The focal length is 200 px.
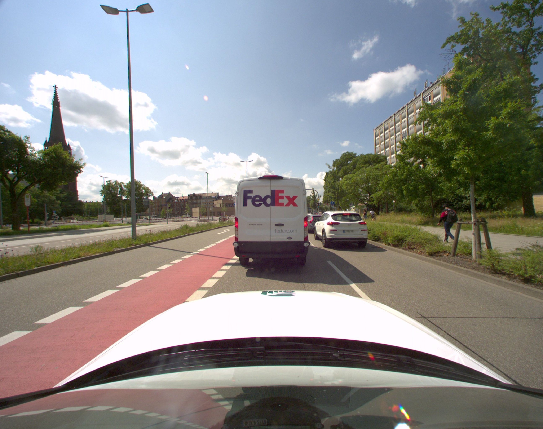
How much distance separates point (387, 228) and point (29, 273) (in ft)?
41.4

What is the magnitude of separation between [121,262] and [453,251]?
34.0 ft

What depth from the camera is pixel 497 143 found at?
17.2 ft

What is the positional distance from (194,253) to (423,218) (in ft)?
58.6

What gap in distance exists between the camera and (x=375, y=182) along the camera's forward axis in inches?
1321

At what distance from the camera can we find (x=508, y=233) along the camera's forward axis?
9829 millimetres

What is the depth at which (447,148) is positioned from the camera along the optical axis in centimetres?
568

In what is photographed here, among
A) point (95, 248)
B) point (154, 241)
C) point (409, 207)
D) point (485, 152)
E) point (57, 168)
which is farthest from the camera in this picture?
point (409, 207)

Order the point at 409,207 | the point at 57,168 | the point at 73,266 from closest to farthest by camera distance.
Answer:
the point at 73,266
the point at 57,168
the point at 409,207

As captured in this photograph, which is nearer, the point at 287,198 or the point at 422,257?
the point at 287,198

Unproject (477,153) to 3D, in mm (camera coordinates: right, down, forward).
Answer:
(5291, -1538, 5308)

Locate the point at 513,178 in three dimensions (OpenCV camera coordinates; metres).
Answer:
(14.47, -2.07, 12.36)

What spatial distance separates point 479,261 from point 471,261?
29.4 inches

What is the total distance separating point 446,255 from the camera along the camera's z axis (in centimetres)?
640

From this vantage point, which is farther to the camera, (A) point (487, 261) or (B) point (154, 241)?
(B) point (154, 241)

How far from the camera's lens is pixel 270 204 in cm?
534

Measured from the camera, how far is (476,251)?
17.8ft

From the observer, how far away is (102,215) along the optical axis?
62121 mm

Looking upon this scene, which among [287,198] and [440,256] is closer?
[287,198]

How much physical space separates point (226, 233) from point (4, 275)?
11.4m

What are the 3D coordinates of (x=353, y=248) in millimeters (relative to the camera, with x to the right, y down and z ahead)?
(3399, 1502, 8885)

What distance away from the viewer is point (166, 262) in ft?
21.3

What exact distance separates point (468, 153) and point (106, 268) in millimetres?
10188
